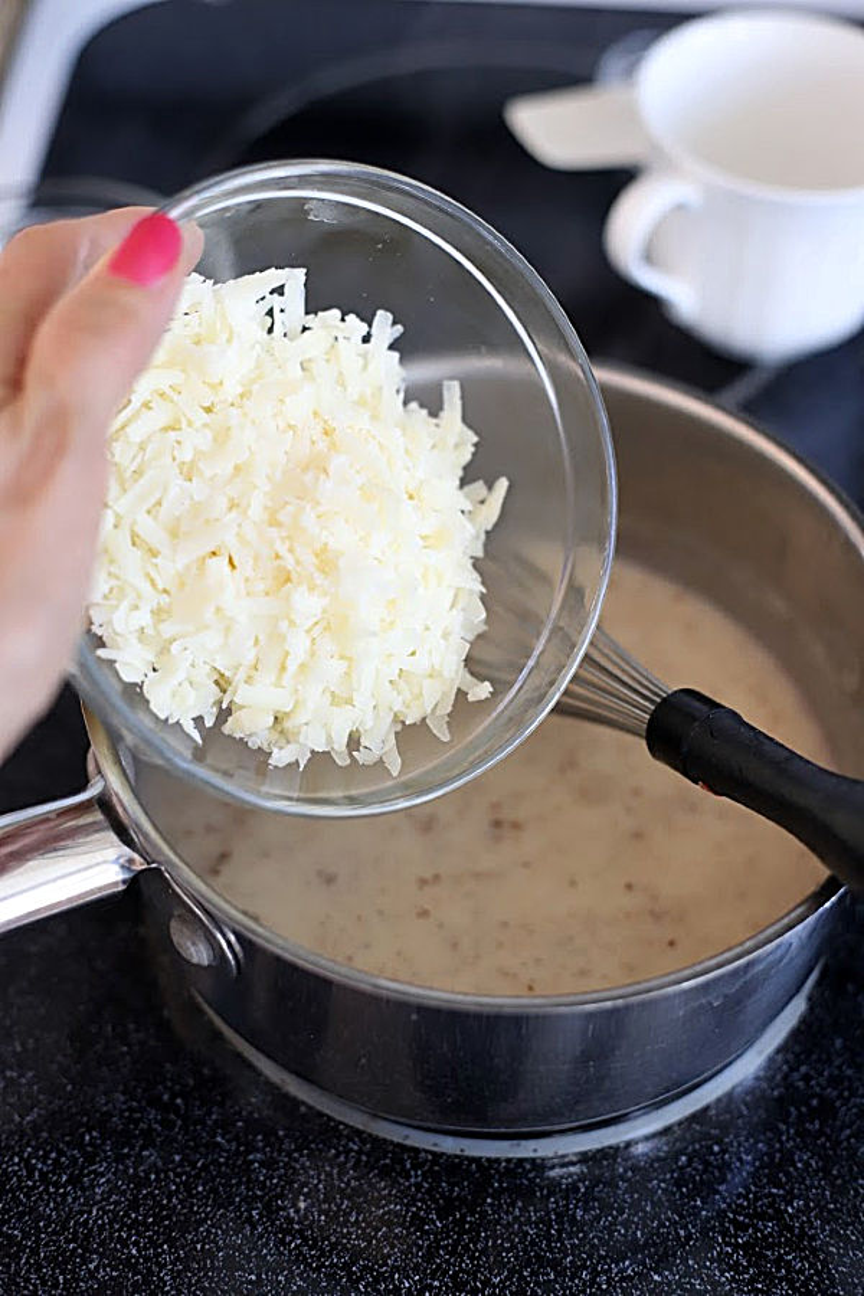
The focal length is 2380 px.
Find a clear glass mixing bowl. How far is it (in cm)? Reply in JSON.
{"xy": [509, 421], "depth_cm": 59.4}
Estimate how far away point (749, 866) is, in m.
0.608
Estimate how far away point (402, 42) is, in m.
0.832
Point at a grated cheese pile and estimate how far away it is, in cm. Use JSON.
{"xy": [290, 529], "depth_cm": 51.2}
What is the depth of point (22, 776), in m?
0.638
